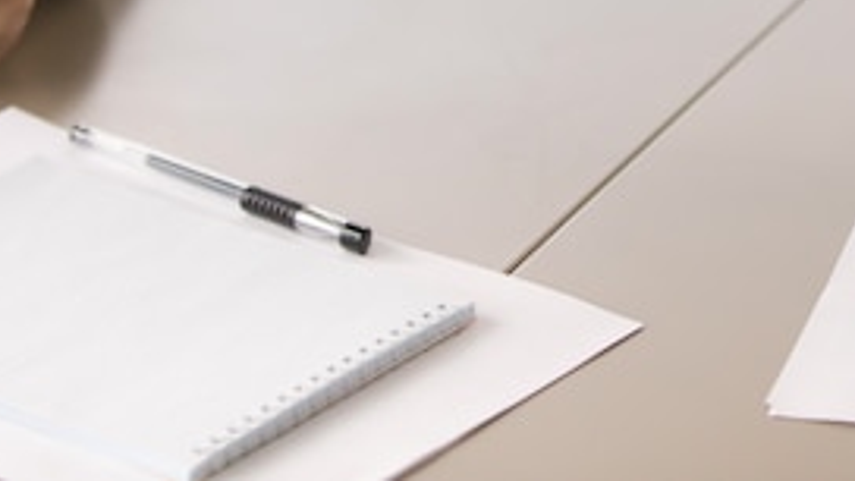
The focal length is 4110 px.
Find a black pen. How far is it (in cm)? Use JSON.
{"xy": [234, 190], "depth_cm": 147.5}
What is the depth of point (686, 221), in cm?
146.6
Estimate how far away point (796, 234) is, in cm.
145.8
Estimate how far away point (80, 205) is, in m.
1.471
